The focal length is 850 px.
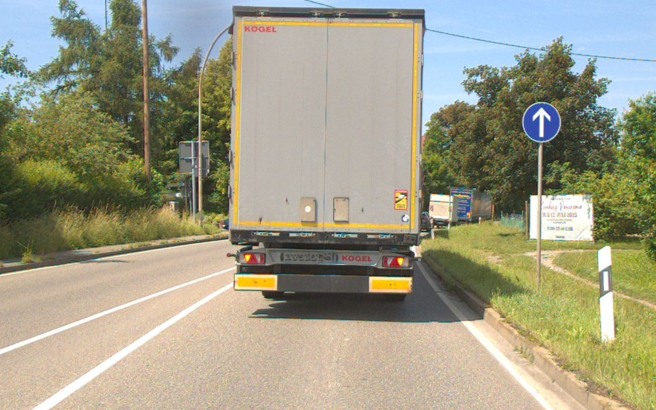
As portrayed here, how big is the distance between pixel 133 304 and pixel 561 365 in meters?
7.21

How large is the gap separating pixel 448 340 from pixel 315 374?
270cm

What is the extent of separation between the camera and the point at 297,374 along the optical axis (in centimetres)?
770

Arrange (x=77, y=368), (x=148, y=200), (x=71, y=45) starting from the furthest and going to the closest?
(x=71, y=45)
(x=148, y=200)
(x=77, y=368)

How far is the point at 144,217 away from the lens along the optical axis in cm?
3115

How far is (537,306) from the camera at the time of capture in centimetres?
1058

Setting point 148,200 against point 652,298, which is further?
point 148,200

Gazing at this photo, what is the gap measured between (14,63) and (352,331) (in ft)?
43.9

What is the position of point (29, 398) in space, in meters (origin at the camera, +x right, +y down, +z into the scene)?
(-2.32, 1.43, 6.65)

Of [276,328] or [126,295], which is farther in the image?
[126,295]

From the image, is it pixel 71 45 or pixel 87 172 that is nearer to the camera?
pixel 87 172

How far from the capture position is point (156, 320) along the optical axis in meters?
11.0

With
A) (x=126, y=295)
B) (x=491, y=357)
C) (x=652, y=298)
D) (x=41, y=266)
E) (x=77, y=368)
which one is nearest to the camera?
(x=77, y=368)

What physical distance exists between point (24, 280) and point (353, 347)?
9.40 meters

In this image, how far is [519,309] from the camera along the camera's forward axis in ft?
35.0

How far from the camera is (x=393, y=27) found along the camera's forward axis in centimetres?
1122

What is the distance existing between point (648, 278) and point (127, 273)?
11.5 metres

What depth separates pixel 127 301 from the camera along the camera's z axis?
1301cm

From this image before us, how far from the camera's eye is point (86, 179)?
2942cm

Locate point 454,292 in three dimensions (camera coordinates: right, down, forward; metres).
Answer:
(2.28, 1.51, 15.19)

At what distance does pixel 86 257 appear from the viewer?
2171cm

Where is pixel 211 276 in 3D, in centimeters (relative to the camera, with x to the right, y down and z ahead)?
(-244, 143, 1780)

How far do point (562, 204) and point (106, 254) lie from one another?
18927 millimetres
